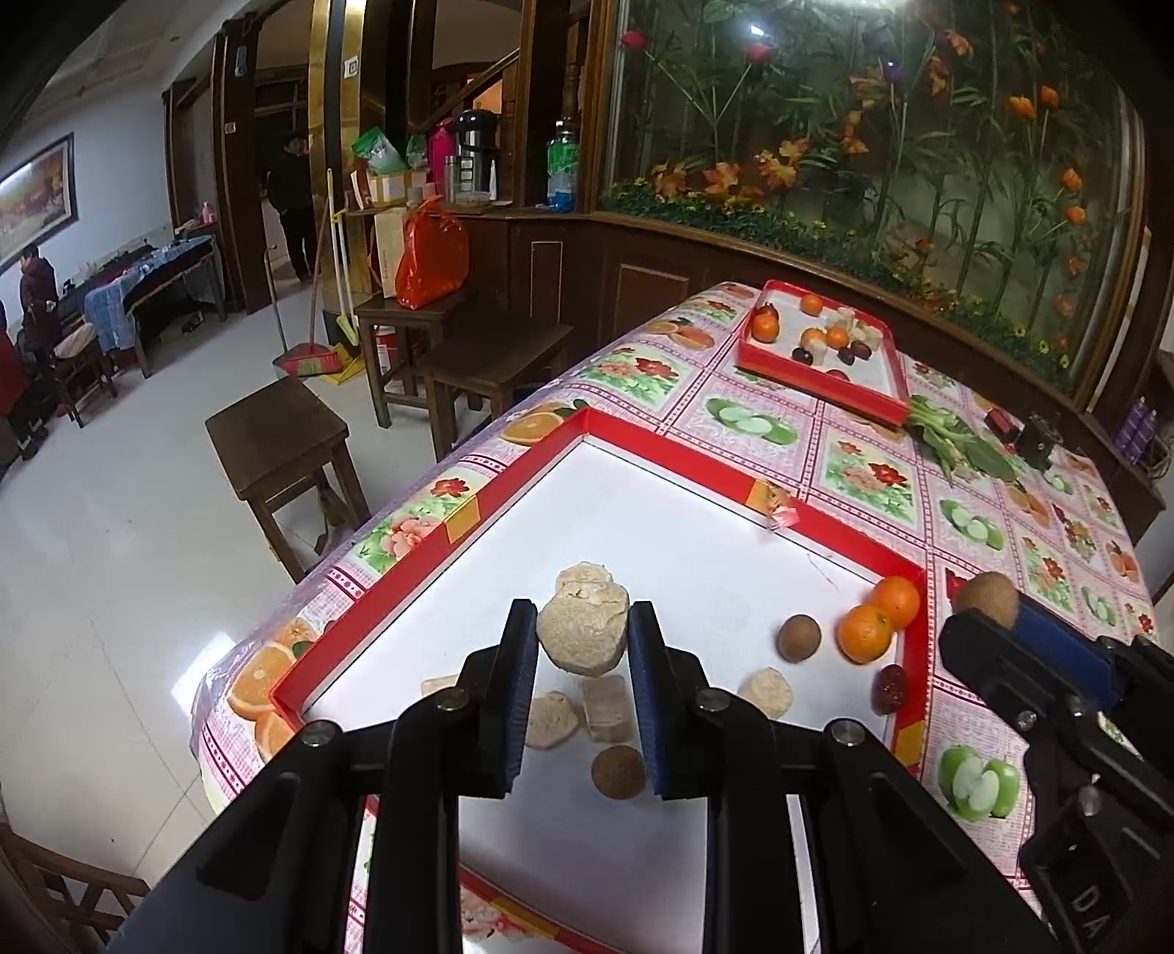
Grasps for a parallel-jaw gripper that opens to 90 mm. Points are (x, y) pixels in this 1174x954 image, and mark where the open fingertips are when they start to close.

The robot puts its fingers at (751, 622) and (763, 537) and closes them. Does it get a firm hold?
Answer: No

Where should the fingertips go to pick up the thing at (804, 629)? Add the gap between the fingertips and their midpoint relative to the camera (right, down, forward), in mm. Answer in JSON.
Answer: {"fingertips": [[760, 618], [820, 675]], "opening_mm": 43, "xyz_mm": [102, 73, 195]}

